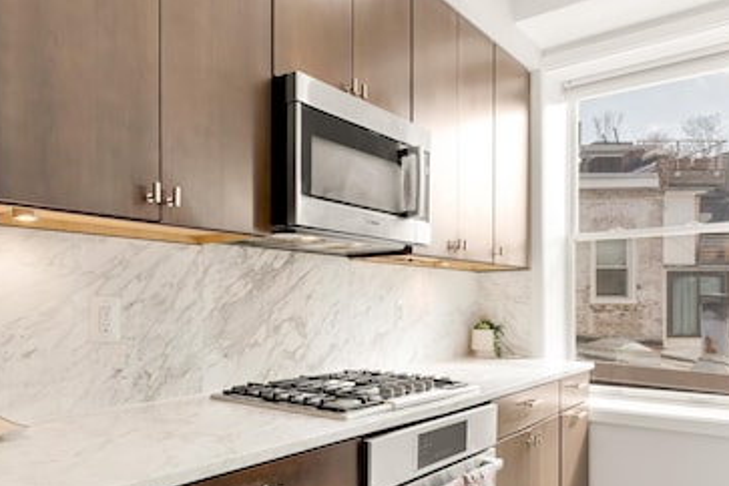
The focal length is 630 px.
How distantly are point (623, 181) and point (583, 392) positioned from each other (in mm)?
1164

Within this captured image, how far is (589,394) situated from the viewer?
3.37 meters

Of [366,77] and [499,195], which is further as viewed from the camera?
[499,195]

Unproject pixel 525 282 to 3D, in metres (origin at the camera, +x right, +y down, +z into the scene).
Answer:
(0.86, 0.23, 3.51)

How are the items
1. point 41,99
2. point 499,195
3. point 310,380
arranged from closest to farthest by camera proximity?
point 41,99, point 310,380, point 499,195

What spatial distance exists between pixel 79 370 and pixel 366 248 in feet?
3.64

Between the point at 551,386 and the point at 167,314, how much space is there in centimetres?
171

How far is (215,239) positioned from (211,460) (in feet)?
2.84

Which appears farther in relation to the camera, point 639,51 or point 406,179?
point 639,51

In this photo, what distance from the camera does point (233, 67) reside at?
171cm

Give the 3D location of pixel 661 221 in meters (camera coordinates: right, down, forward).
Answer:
(1.50, -0.09, 3.40)

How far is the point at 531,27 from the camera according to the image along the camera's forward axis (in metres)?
3.35

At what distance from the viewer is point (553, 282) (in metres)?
3.53

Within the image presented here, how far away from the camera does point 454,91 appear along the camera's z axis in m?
2.80

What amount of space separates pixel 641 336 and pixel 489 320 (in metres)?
0.77

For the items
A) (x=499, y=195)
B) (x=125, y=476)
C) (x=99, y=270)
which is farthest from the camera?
(x=499, y=195)

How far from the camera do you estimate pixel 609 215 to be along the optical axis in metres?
3.56

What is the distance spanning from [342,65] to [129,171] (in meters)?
0.93

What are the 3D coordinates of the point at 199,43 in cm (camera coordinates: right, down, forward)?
(-42, -49, 161)

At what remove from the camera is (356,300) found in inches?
106

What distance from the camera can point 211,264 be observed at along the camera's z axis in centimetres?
202

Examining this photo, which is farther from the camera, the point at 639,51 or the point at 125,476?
the point at 639,51

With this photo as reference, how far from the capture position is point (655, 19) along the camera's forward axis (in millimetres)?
3331
